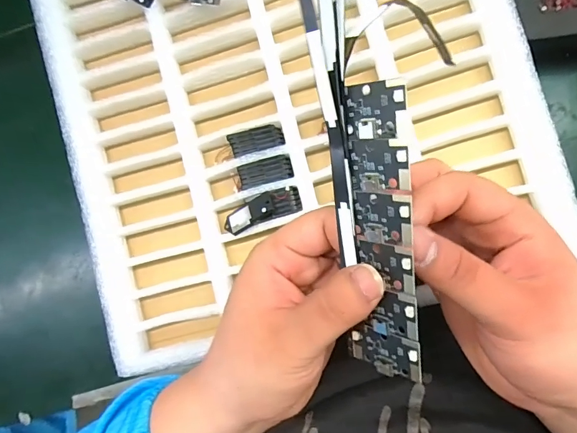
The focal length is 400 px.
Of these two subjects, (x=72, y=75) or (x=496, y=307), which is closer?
(x=496, y=307)

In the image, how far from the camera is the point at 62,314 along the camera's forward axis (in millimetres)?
411

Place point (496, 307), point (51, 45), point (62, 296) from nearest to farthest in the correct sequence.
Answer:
point (496, 307), point (51, 45), point (62, 296)

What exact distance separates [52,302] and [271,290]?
31.4cm

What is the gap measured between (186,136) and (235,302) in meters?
0.154

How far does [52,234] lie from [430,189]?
0.410m

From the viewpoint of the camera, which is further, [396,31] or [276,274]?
[396,31]

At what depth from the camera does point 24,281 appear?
0.417 meters

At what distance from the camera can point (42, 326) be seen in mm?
419

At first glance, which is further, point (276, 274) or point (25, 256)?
point (25, 256)

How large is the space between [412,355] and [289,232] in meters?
0.080

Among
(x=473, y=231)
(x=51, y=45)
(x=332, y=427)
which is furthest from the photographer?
(x=51, y=45)

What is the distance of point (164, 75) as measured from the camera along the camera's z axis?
309mm

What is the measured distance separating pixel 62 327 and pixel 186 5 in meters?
0.334

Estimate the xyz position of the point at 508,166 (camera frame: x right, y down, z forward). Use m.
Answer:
(0.160, -0.036, 0.292)

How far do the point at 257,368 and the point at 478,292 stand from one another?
10.5cm

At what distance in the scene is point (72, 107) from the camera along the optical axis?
1.052 feet

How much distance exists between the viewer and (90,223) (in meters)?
0.310

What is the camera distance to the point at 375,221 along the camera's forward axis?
173mm

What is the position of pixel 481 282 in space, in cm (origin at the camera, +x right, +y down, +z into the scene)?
(8.3, 2.8, 17.1)

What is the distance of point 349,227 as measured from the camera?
0.182m

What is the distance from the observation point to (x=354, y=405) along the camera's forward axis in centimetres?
24.3

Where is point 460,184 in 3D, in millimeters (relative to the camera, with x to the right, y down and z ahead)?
(80, -15, 187)
